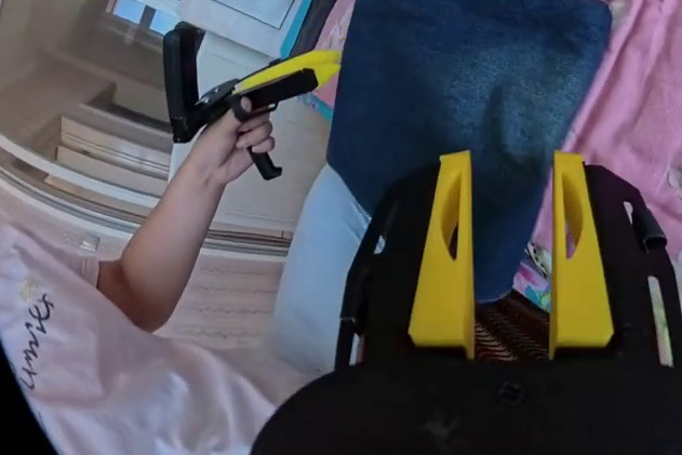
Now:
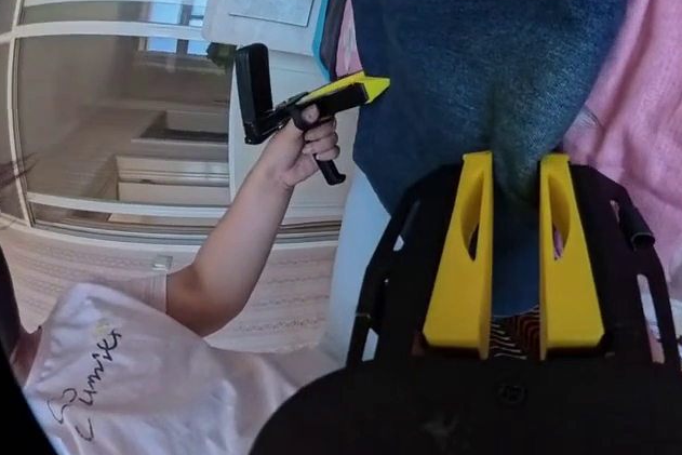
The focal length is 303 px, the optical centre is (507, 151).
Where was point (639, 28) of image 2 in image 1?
[609, 71]
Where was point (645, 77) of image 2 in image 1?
[611, 104]
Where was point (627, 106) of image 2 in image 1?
[598, 124]
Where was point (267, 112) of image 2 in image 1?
moved
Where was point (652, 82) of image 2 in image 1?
[616, 108]
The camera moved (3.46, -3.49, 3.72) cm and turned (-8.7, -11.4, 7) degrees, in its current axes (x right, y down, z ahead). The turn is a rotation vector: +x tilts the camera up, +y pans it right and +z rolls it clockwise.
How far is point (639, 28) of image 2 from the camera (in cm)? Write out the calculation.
In image 1: (609, 71)
Lens distortion: too large to triangulate
Estimated depth ~ 14.1 cm
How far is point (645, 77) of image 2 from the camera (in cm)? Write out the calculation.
In image 1: (611, 104)
Lens distortion: too large to triangulate
Estimated depth ~ 13.5 cm
